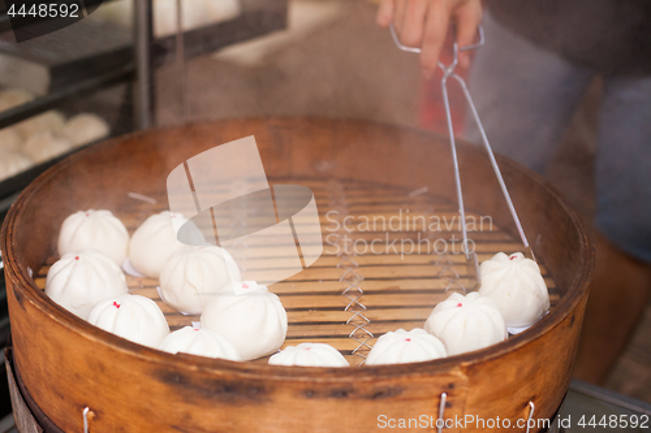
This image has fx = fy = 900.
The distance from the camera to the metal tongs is 0.882 m.
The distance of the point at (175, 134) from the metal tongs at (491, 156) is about 0.368 m.
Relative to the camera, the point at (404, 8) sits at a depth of 0.957 m.
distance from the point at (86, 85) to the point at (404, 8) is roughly 0.385 m
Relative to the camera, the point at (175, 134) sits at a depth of 1.033 m.
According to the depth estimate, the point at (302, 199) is 0.994 m from the camera.
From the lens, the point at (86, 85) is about 1.062 m away.
